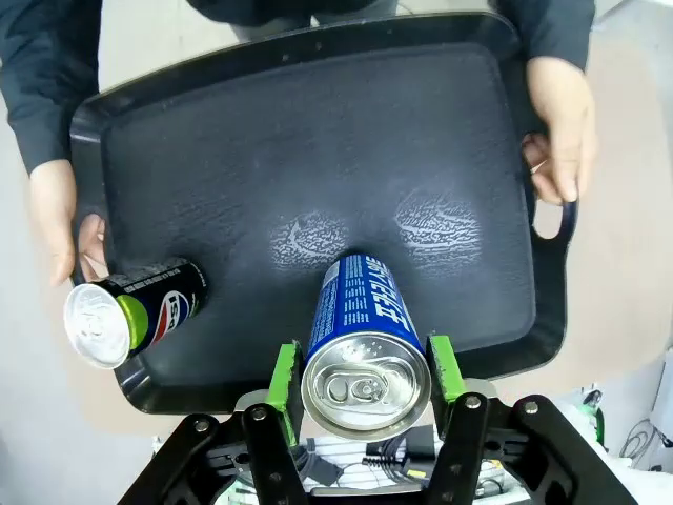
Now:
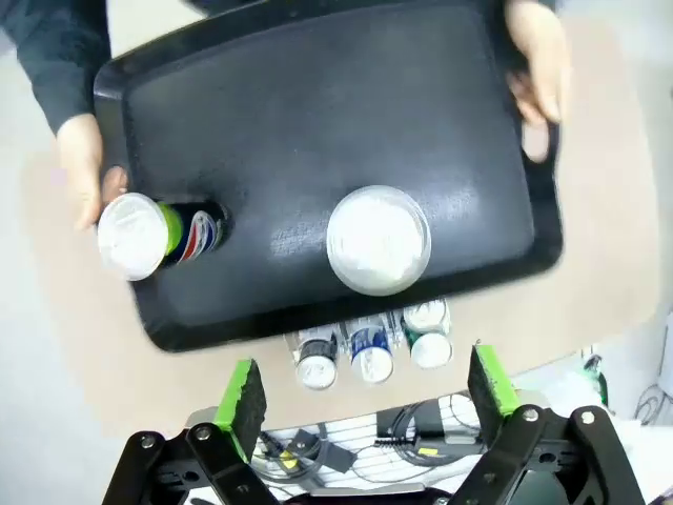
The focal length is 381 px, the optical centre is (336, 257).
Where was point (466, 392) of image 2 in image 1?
hidden
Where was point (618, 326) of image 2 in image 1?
[624, 365]
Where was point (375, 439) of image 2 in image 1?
[364, 456]
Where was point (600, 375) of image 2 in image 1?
[599, 410]
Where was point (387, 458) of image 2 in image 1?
[373, 476]
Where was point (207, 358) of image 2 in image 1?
hidden
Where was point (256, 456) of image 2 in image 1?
hidden
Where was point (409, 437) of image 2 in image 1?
[399, 457]
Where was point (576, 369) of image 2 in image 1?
[575, 403]
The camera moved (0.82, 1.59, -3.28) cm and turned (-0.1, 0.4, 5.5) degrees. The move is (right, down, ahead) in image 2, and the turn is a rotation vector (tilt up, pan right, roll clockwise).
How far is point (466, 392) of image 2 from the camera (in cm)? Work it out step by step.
In image 1: hidden, so can't triangulate
Depth by eye ≈ 75.6 cm
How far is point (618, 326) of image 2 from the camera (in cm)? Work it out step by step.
In image 1: (624, 365)
Lens distortion: too large to triangulate
Depth by eye ≈ 57.4 cm
